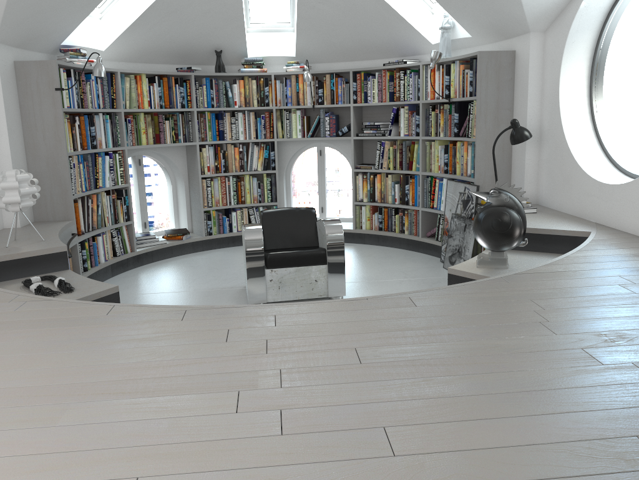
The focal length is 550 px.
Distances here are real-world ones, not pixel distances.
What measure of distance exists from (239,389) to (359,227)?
16.6ft

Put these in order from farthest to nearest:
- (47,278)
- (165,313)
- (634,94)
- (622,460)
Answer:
(634,94)
(47,278)
(165,313)
(622,460)

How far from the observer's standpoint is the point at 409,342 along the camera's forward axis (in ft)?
6.68

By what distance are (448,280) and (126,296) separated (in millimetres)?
2892

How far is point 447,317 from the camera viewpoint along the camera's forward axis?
2.27m

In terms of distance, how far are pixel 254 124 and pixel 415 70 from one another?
78.3 inches

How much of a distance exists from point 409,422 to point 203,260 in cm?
489

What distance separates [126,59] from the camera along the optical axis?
5968 millimetres

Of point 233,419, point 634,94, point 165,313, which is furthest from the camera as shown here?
point 634,94

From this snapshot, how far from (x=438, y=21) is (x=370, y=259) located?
102 inches

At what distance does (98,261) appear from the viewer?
5.39m

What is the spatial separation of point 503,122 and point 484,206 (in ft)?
5.99

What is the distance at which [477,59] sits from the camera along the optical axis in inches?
202

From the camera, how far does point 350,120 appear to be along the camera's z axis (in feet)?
22.3

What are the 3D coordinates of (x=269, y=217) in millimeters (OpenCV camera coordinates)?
(-452, -50, 4979)

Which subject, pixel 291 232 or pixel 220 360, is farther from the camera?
pixel 291 232

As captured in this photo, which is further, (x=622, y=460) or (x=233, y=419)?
(x=233, y=419)

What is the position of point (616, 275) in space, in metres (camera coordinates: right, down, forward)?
(1.49, 0.26, 2.77)

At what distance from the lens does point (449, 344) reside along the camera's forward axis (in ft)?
6.58

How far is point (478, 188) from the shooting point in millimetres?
5093

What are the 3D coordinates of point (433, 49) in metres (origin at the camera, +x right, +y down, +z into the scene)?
(1.23, -1.89, 6.00)

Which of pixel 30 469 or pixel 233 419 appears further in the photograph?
pixel 233 419

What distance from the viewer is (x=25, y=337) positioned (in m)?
2.20
